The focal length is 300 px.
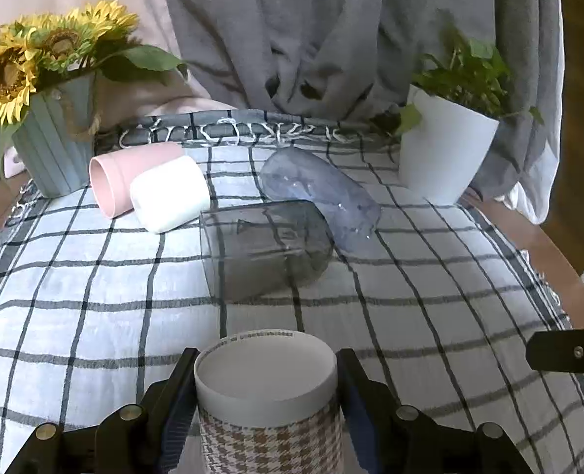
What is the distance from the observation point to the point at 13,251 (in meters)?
0.24

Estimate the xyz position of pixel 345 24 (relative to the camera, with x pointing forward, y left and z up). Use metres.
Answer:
(0.356, -0.083, 0.312)

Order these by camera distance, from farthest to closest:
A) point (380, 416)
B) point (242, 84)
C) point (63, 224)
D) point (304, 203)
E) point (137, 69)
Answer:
1. point (242, 84)
2. point (137, 69)
3. point (63, 224)
4. point (304, 203)
5. point (380, 416)

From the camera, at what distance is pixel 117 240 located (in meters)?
0.28

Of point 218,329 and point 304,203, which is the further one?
point 304,203

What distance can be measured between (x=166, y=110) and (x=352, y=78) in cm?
31.0

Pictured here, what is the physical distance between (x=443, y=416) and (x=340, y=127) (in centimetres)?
46.7

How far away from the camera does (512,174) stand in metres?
0.43

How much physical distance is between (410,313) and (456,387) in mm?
78

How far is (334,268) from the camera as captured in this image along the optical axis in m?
0.28

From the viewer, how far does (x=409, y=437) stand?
0.209 feet

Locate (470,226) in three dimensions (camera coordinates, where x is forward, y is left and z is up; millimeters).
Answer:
(381, -257, 23)

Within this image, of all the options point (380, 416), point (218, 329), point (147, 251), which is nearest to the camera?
point (380, 416)

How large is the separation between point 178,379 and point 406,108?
1.278ft

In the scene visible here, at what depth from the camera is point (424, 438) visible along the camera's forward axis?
0.205 feet

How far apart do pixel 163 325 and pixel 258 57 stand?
16.05 inches

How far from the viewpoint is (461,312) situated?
254 mm

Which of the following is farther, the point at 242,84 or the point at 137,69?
the point at 242,84

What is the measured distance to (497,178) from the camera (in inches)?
17.61

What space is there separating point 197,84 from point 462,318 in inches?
21.02

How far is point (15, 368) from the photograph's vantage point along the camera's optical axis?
0.15m

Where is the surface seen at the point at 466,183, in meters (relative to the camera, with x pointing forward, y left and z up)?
(0.407, -0.269, 0.090)

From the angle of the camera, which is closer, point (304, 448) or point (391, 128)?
point (304, 448)
